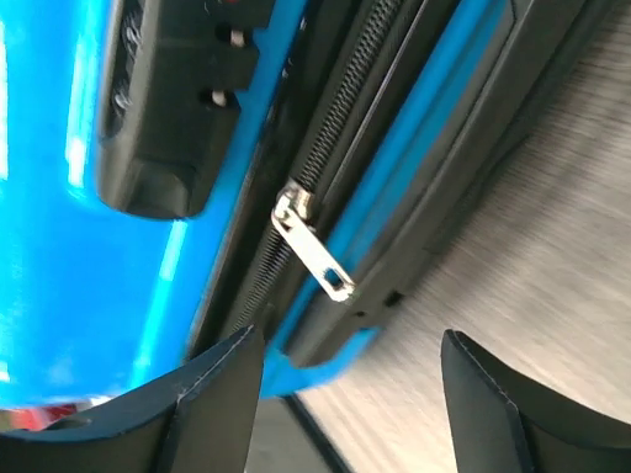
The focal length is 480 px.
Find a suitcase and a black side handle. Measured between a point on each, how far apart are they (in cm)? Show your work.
Suitcase: pixel (202, 163), depth ≈ 13.2 cm
Black side handle: pixel (180, 52), depth ≈ 10.9 cm
Difference across the image ≈ 2.0 cm
Depth difference = 13.2 − 10.9 = 2.3 cm
Distance = √(difference across the image² + depth difference²) = √(2.0² + 2.3²) = 3.0 cm
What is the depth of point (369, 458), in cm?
32.0
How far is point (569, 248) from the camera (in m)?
0.213
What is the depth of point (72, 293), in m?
0.165
